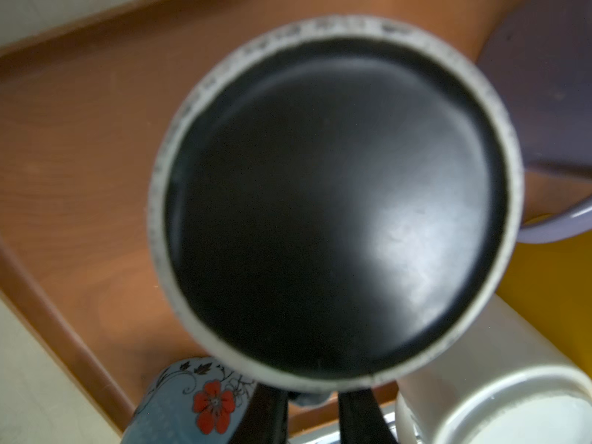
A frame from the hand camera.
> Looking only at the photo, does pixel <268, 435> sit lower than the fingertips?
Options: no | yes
yes
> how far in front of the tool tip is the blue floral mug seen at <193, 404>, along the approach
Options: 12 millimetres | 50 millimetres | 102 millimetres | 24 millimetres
24 millimetres
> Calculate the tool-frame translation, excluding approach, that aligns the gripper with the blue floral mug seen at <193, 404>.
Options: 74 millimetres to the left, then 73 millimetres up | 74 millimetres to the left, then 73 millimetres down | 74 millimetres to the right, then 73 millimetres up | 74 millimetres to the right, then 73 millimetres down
74 millimetres to the left, then 73 millimetres down
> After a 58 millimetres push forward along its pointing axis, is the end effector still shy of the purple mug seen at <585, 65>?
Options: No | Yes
No
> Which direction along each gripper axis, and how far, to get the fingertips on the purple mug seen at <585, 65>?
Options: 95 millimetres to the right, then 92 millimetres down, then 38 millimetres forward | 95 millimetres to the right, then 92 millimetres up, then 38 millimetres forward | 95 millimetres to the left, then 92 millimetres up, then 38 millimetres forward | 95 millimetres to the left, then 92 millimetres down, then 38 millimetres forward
95 millimetres to the right, then 92 millimetres up, then 38 millimetres forward
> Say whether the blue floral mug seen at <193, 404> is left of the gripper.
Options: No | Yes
Yes
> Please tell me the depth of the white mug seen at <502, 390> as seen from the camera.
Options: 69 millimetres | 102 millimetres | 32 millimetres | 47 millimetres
102 millimetres
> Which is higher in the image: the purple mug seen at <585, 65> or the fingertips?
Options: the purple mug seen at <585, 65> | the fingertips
the purple mug seen at <585, 65>
